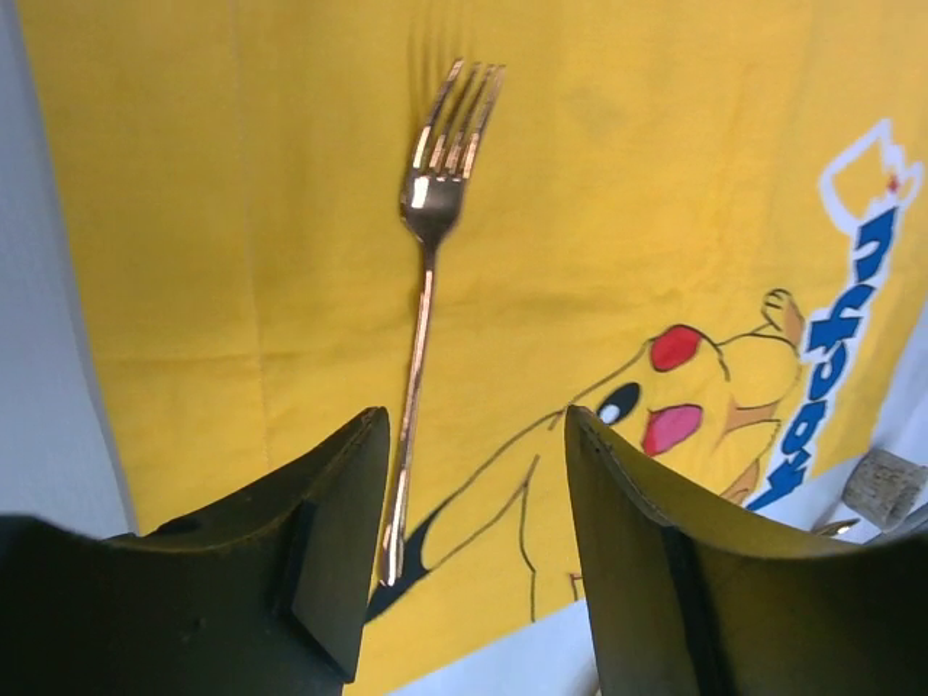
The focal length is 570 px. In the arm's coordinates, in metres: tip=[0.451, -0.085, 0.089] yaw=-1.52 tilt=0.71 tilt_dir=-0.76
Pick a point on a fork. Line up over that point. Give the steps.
Fork: pixel (440, 173)
Going straight down, the gripper lands at: (376, 340)
Error right in the picture ≈ 0.025 m
Error up in the picture ≈ 0.057 m
Picture right, in the arm's axes = (cos(yaw), sin(yaw)) = (cos(-1.52), sin(-1.52)) = (0.051, -0.999)
Picture up, in the arm's axes = (-sin(yaw), cos(yaw)) = (0.999, 0.051)
Move = error right × picture right + error up × picture up = 0.025 × (0.051, -0.999) + 0.057 × (0.999, 0.051) = (0.058, -0.022) m
New position = tip + move = (0.451, -0.085) + (0.058, -0.022) = (0.509, -0.107) m
Distance to move = √(0.058² + (-0.022)²) = 0.062 m
Lined up before moving (within 0.02 m)? 0.062 ≥ 0.02, so no
